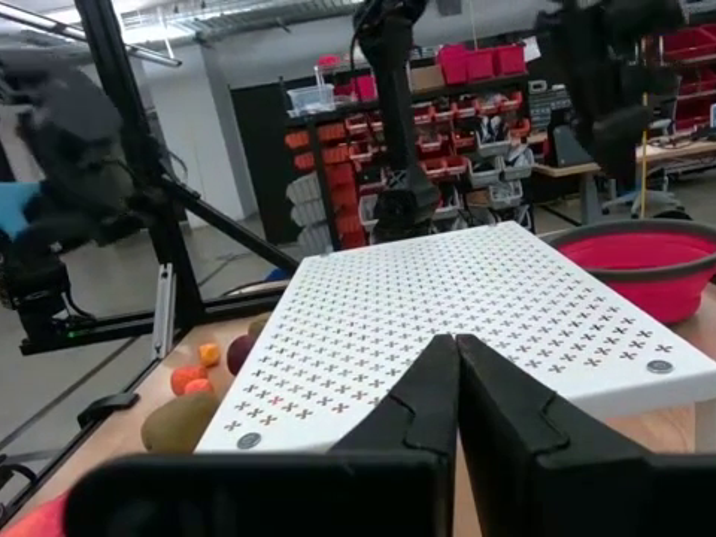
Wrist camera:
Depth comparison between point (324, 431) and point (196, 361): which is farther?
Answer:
Point (196, 361).
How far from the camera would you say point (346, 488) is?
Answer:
3.4 centimeters.
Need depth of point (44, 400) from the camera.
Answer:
298.4 centimeters.
